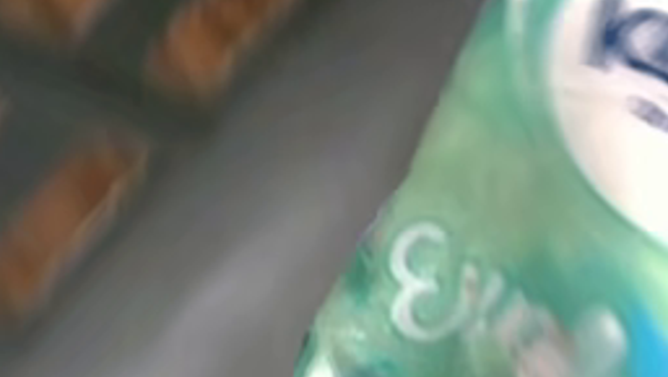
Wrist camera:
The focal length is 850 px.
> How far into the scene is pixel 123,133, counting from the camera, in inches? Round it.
4 inches
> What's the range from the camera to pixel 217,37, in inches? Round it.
4 inches
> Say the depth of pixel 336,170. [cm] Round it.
12 centimetres
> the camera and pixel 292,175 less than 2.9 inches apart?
No
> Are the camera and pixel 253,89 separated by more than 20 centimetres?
No
